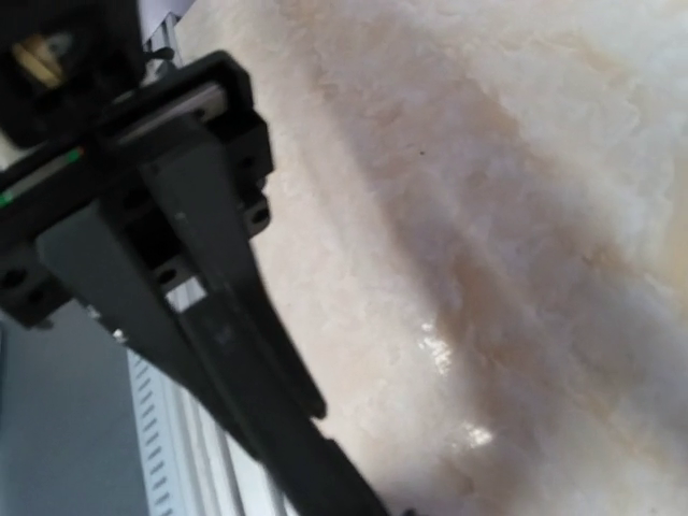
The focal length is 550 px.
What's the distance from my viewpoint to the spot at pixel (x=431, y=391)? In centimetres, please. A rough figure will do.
23 centimetres, roughly.
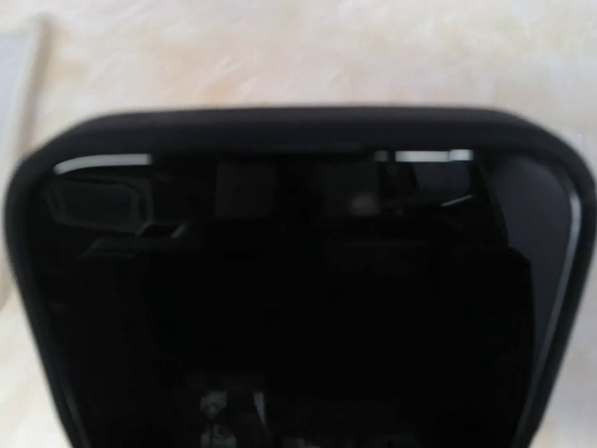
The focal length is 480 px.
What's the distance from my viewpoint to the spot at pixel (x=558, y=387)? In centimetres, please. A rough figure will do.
18 centimetres, roughly.
